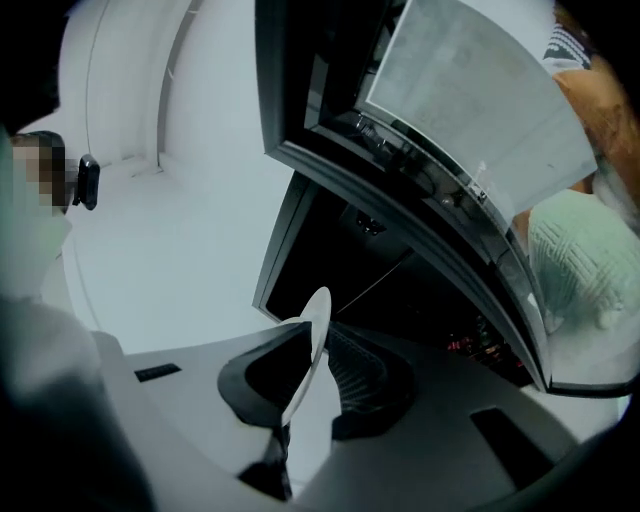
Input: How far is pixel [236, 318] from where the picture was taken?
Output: I'd say 541 millimetres.
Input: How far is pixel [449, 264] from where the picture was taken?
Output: I'd say 65 millimetres.
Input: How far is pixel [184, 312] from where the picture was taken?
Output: I'd say 453 millimetres.
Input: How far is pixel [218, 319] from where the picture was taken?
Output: I'd say 506 millimetres.
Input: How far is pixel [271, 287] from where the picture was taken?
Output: I'd say 248 millimetres.
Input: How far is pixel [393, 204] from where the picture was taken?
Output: I'd say 64 millimetres.
